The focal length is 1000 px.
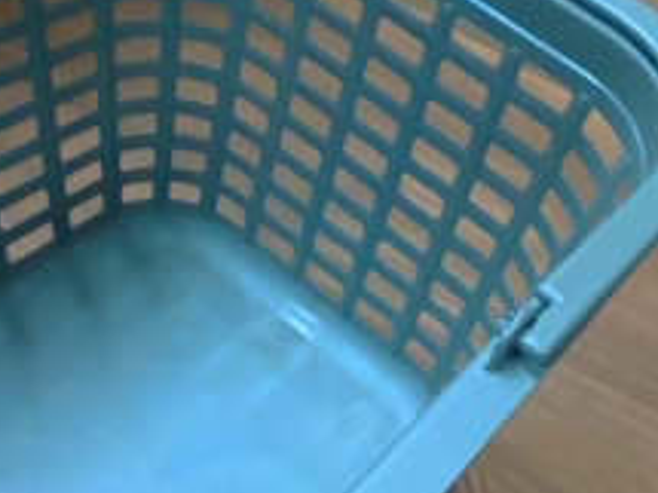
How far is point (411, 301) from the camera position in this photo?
0.513 m

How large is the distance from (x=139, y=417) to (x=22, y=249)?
0.106 m

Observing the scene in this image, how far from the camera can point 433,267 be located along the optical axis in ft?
1.607

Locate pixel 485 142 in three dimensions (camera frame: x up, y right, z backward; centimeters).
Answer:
(4.5, 6.8, -42.9)

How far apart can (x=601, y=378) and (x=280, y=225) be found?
218 mm

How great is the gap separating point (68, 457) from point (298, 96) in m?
0.197

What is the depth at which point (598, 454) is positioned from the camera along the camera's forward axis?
564mm

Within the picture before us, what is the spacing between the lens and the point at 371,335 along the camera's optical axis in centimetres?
54.5

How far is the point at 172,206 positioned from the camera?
58.0cm

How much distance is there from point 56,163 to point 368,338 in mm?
177

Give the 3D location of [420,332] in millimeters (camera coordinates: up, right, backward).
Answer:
(-45, 49, -522)

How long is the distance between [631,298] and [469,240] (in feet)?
0.722

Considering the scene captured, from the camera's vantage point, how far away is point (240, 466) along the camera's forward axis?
0.503m

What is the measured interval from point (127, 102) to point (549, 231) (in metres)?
0.228

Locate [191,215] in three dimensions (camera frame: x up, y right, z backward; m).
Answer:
(0.017, -0.072, -0.580)

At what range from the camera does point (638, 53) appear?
35.7cm

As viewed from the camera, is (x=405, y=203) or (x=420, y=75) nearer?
(x=420, y=75)

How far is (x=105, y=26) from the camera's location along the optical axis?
49.0 cm

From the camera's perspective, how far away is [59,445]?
499 millimetres
